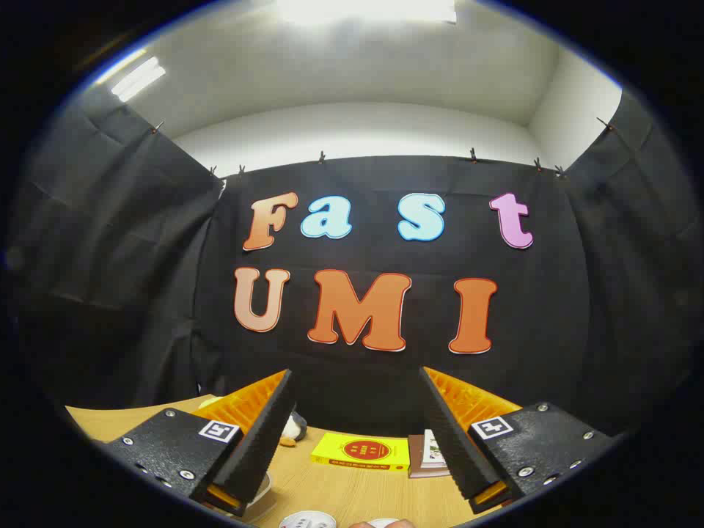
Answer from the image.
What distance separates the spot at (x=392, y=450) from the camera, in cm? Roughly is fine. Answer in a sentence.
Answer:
Relative to the camera, the spot at (x=392, y=450) sits at a depth of 46 cm.
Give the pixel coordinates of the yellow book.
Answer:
(x=361, y=451)
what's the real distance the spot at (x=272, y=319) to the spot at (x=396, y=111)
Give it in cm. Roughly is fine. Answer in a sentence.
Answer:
The real-world distance between the spot at (x=272, y=319) and the spot at (x=396, y=111) is approximately 184 cm.
